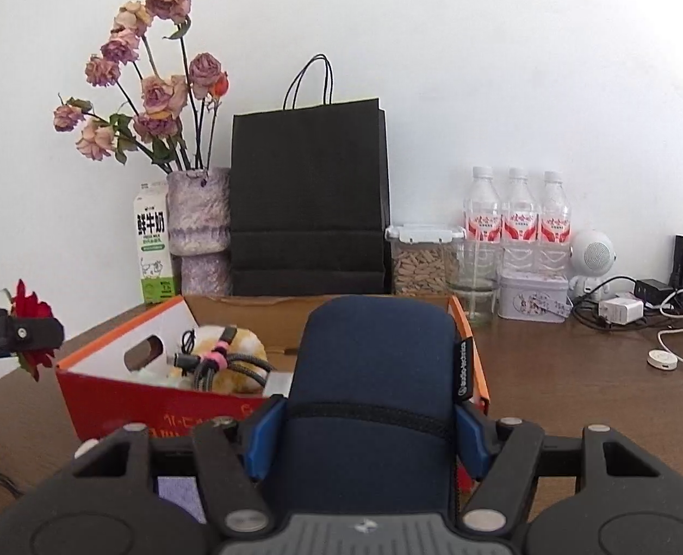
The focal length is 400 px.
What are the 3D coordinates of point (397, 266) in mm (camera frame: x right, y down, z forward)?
(86, -18, 616)

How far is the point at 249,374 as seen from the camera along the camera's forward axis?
0.343m

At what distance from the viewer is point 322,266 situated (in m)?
0.636

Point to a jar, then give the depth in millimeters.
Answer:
(421,261), 603 millimeters

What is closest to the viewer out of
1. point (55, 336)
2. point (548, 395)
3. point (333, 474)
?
point (333, 474)

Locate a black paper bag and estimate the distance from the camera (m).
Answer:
(309, 201), 0.623 m

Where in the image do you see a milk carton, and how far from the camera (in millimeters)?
(153,245), 721 millimeters

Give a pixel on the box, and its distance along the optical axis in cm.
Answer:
(111,397), 25.7 cm

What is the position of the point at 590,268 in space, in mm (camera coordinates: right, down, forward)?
(414, -22, 585)

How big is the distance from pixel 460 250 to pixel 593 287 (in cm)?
26.0

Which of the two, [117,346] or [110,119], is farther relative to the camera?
[110,119]

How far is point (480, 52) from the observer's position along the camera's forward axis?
61.1 cm

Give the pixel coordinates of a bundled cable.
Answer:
(219,361)

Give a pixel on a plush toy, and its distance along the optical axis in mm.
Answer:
[244,341], 366 mm

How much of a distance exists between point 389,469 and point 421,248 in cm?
51.6

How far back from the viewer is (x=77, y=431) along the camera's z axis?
0.283m

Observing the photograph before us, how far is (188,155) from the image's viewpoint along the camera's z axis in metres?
0.685

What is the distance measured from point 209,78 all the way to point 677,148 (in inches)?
33.31

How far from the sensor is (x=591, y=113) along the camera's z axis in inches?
23.07

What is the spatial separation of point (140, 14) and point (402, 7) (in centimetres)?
46.4

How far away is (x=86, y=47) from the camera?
2.566 ft

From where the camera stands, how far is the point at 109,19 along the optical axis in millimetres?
753
